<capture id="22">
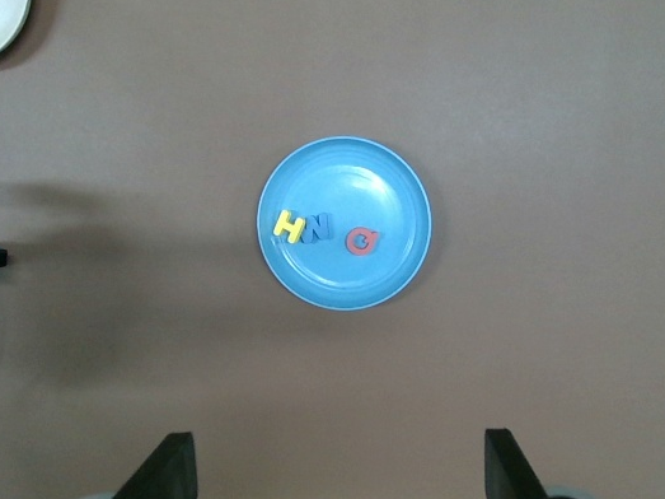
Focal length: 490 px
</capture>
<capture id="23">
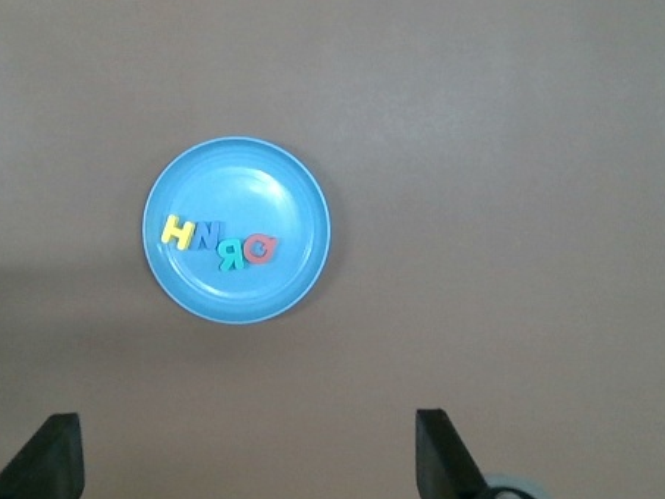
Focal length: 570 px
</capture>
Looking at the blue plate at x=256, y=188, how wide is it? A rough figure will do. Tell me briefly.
The estimated width of the blue plate at x=256, y=188 is 20 centimeters.
